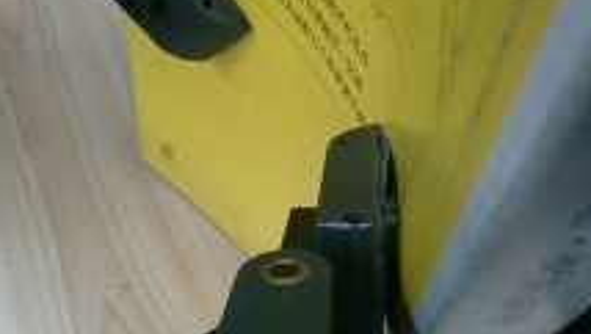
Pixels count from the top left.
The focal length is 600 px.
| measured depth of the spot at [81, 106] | 274 millimeters. |
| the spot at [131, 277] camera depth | 237 millimeters. |
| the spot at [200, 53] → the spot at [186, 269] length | 99 millimeters. |
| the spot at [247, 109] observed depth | 184 millimeters. |
